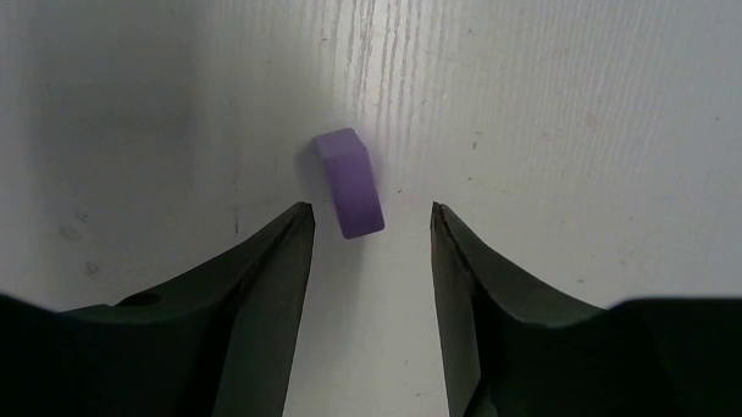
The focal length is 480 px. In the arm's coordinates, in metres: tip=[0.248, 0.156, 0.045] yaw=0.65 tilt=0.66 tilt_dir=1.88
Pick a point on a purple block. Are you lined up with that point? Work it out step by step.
Purple block: pixel (343, 151)
Where the gripper would land if it went straight down: (365, 206)
Offset right in the image: about -0.006 m
Offset up in the image: about 0.018 m
Image right, in the arm's axes = (cos(yaw), sin(yaw)) = (cos(0.65), sin(0.65)) = (0.796, 0.605)
Image up, in the arm's axes = (-sin(yaw), cos(yaw)) = (-0.605, 0.796)
Move = offset right * image right + offset up * image up = -0.006 * (0.796, 0.605) + 0.018 * (-0.605, 0.796) = (-0.016, 0.011) m
Target = tip + move = (0.248, 0.156) + (-0.016, 0.011) = (0.232, 0.167) m
Length of the move = sqrt((-0.016)^2 + 0.011^2) = 0.019 m
Lined up (within 0.02 m)? 0.019 < 0.02, so yes
